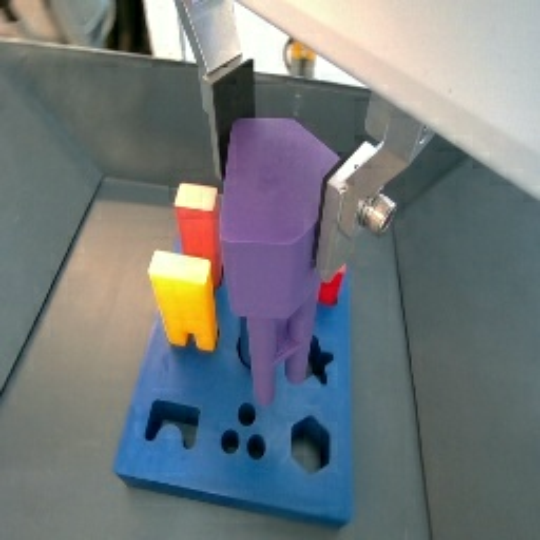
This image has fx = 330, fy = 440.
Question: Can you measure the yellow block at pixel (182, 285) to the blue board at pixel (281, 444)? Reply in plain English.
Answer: My estimate is 15 cm.

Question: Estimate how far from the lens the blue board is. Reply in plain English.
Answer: Close to 33 cm.

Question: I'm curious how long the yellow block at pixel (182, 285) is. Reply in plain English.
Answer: Best guess, 9 cm.

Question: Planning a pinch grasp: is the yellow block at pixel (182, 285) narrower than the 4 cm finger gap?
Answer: No

